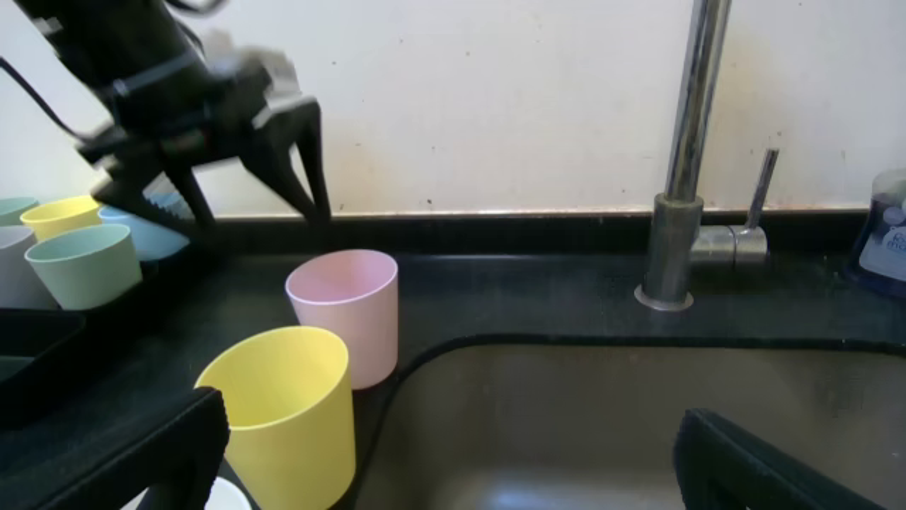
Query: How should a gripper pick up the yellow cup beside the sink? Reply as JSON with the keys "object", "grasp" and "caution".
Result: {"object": "yellow cup", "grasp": "close the fingers gently on opposite sides of the cup wall", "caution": "avoid knocking the neighbouring cup or tipping it into the sink"}
Query: how much do we shift the wrist sideways to center the fingers on the faucet at x=695, y=156
[centimetres] Tell me briefly.
Result: Close to 16.3cm right.
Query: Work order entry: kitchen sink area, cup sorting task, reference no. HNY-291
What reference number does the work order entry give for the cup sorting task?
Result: Reference no. HNY-291
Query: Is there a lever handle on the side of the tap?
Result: Yes, a lever handle sticks up from the side of the tap.
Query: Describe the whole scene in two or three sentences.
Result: A dark countertop with a metal sink and tap runs along a pale, slightly stained wall. Several pastel-coloured cups stand on the left, some of them in a dark rack or tray, and a bottle of dark liquid is at the right edge. A black robot gripper reaches in from the upper left, and two dark gripper fingers show at the bottom of the view.
